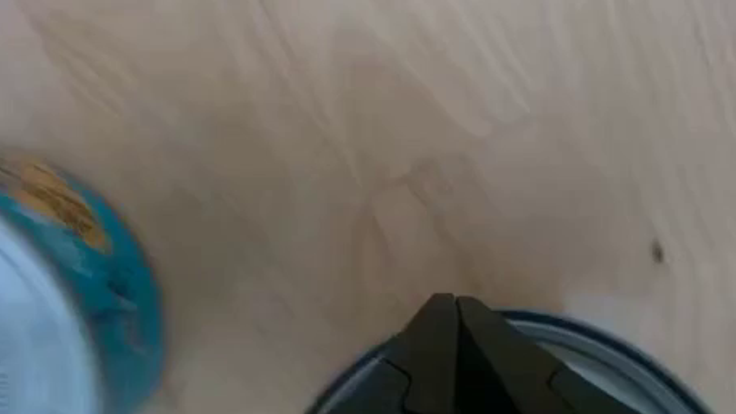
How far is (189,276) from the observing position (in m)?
0.130

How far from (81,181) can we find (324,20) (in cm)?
6.7

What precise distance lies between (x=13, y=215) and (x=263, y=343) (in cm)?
6.0

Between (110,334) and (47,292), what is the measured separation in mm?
14

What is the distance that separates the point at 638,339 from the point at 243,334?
0.102m

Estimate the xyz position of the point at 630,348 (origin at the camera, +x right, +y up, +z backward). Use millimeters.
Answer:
(68, -37, -127)

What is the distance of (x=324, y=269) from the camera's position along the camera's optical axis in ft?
0.422

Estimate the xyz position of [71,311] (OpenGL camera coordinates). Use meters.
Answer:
(-0.054, -0.019, -0.098)

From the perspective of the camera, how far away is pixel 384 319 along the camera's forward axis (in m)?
0.131

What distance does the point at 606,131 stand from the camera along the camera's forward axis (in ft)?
0.396

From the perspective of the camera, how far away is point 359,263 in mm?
128

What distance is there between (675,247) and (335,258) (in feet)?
0.281

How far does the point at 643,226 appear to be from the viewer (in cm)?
12.4

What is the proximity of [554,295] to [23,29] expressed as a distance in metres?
0.137

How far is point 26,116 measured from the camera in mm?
124

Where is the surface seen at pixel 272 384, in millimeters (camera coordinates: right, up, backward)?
(-24, -46, -135)

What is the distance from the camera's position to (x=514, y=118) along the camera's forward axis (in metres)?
0.121

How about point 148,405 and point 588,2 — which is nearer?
point 588,2

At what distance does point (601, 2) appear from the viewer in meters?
0.115
